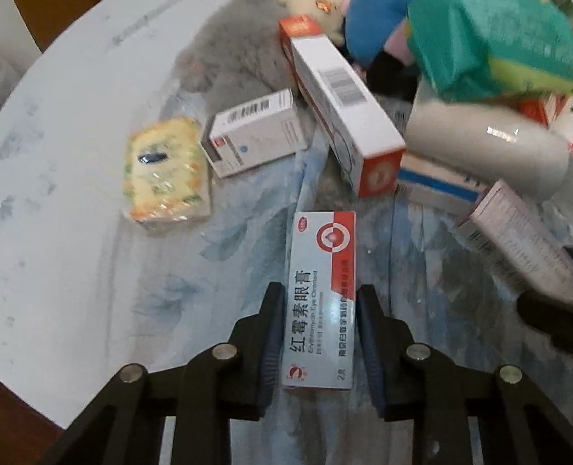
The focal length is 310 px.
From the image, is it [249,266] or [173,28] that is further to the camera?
[173,28]

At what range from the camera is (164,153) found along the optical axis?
200mm

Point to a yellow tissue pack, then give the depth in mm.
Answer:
[167, 170], 195 mm

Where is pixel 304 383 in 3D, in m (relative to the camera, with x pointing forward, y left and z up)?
(0.095, -0.005, -0.050)

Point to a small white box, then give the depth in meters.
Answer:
(256, 132), 0.180 meters

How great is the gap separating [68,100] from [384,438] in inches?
17.84

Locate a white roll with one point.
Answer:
[486, 145]

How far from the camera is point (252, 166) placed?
0.656ft

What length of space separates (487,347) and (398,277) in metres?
0.061

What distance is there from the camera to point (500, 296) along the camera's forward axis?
0.437 ft

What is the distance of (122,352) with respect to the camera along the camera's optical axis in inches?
6.67

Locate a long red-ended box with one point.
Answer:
(344, 104)

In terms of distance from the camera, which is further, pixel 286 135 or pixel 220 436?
pixel 286 135

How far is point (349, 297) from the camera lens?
0.361 ft

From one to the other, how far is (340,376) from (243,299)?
0.291 feet

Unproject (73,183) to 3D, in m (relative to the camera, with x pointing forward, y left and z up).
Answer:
(0.233, 0.195, 0.040)

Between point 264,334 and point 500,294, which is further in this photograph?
point 500,294

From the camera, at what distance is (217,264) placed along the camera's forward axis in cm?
18.6

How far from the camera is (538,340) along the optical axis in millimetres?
120

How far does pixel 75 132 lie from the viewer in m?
0.264

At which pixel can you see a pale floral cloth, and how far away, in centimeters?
[66,226], 21.5 centimeters

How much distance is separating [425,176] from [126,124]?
257 mm
